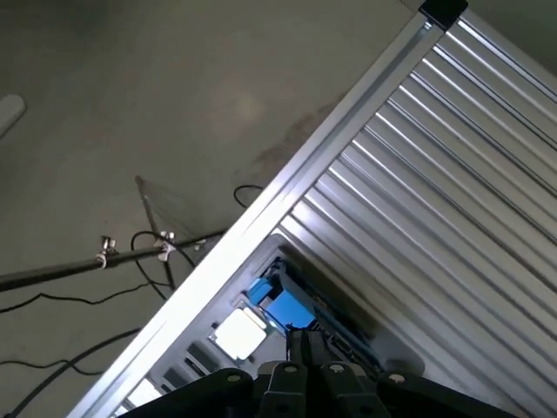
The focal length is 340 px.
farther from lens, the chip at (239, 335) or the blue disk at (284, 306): chip
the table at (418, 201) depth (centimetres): 37
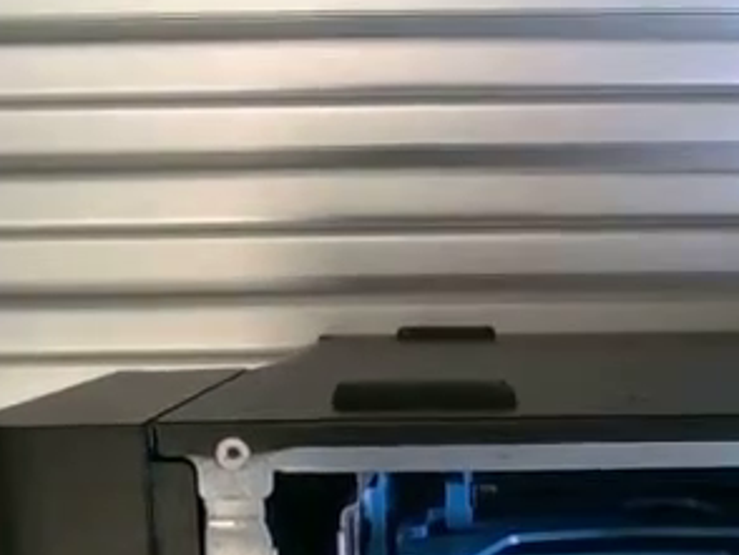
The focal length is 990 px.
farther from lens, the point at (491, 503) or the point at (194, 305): point at (194, 305)
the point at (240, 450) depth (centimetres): 15
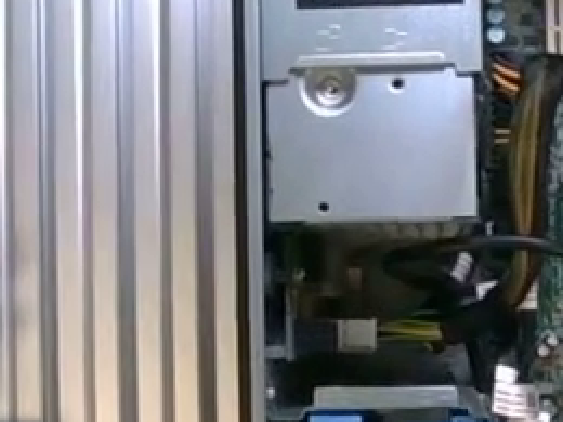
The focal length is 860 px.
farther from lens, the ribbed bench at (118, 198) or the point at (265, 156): ribbed bench at (118, 198)
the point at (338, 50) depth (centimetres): 26
